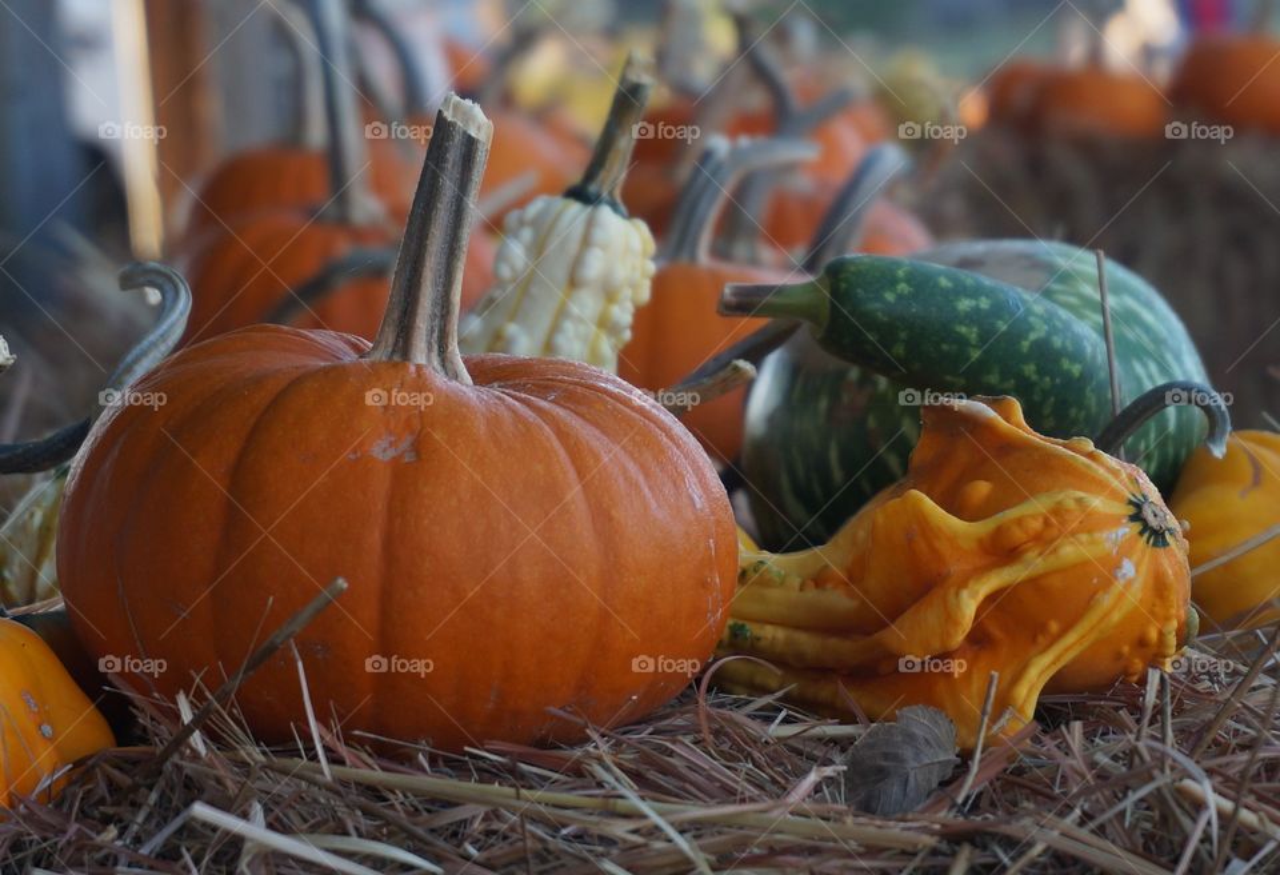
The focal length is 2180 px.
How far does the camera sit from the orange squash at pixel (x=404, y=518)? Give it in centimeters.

Estimated at 53.6cm.

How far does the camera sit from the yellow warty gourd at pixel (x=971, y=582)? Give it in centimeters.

Estimated at 56.2cm.

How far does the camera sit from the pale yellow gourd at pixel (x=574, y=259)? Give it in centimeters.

Estimated at 69.9cm.

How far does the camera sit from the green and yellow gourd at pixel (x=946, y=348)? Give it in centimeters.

Estimated at 64.5cm.

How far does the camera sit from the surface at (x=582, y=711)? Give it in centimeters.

Estimated at 56.3cm.

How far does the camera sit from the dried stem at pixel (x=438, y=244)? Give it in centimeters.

Estimated at 55.9cm.

